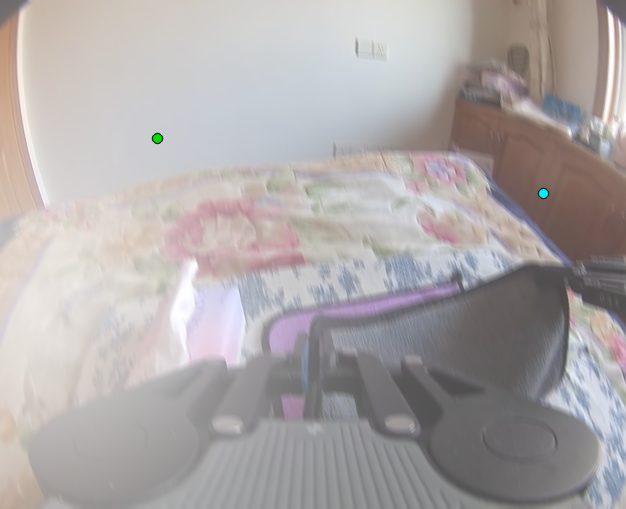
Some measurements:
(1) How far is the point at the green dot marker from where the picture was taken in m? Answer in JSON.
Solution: {"value_m": 1.195}
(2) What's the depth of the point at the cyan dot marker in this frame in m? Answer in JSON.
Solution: {"value_m": 0.979}
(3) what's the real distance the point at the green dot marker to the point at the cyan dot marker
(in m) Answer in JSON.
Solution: {"value_m": 1.857}
